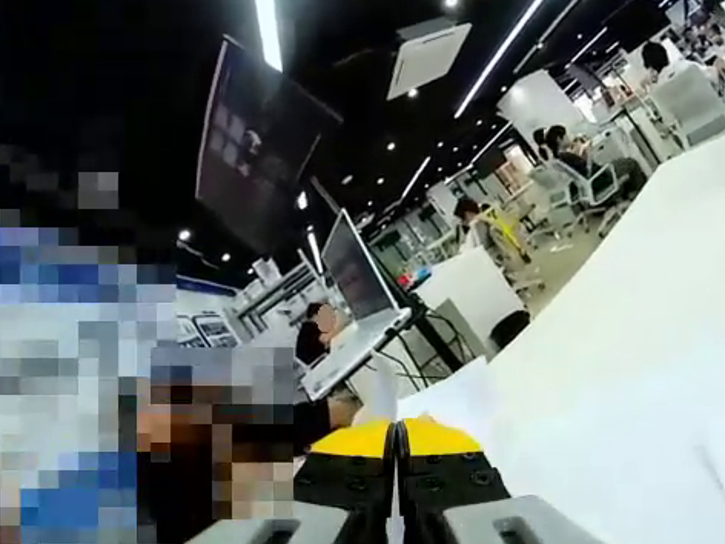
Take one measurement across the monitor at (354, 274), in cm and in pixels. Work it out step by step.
Actual size ~ 21.9 cm
Edge pixels: (332, 232), (375, 312)
Size in the image = sqrt((375 - 332)**2 + (312 - 232)**2) = 91 px
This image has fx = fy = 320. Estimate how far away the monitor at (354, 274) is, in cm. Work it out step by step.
Depth = focal length * actual size / size in the image = 320 * 21.9 / 91 = 77.0 cm
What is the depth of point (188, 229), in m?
3.24
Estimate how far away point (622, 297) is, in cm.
38.4
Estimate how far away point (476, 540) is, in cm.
4.4
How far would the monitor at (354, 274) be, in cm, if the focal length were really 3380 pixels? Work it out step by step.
Depth = focal length * actual size / size in the image = 3380 * 21.9 / 91 = 813.4 cm
